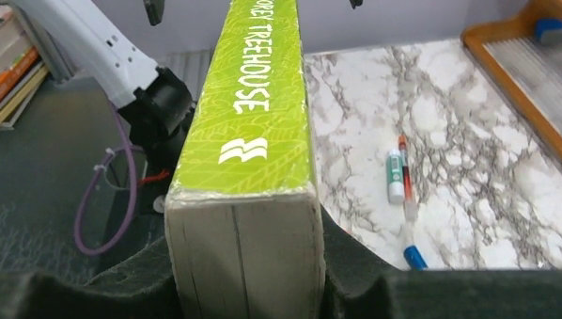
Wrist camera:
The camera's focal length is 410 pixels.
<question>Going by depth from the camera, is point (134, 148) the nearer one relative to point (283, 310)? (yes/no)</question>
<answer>No</answer>
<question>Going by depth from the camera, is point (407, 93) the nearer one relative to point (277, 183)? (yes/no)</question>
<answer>No</answer>
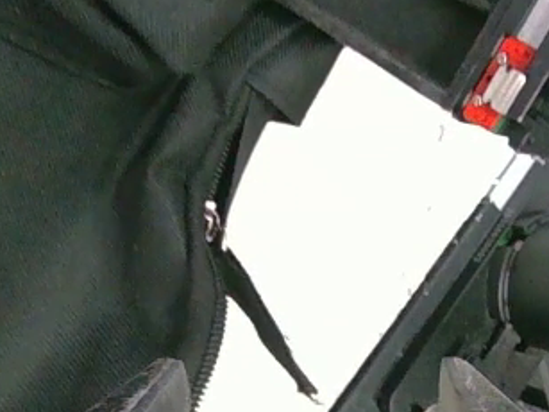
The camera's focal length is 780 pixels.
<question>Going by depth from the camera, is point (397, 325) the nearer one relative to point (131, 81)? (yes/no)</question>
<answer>No</answer>
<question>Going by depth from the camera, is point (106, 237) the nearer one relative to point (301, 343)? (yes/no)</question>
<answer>Yes</answer>
